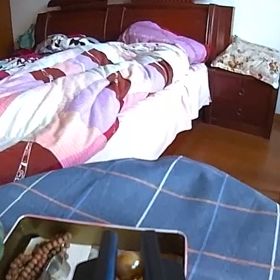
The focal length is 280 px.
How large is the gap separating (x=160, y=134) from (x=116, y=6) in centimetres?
152.5

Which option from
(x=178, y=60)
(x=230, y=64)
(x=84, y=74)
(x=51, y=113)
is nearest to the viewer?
(x=51, y=113)

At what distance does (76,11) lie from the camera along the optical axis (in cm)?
244.4

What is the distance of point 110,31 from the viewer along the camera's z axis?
2.31m

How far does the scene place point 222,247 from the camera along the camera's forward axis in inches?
12.03

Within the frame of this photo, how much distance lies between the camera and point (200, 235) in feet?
1.07

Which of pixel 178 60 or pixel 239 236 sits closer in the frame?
pixel 239 236

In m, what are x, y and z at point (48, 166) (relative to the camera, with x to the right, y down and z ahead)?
(-0.223, 0.063, 0.646)

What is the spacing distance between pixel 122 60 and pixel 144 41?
14.13 inches

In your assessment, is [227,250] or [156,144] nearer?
[227,250]

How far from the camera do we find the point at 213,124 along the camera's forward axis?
2.07 m

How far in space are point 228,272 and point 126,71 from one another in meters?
0.99

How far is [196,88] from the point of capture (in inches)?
67.67

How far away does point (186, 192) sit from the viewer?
1.302 feet

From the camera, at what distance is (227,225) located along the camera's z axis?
0.34m

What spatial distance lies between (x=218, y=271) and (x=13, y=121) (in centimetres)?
73.0

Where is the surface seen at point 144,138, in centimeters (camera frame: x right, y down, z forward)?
(2.2, -0.7, 115.5)
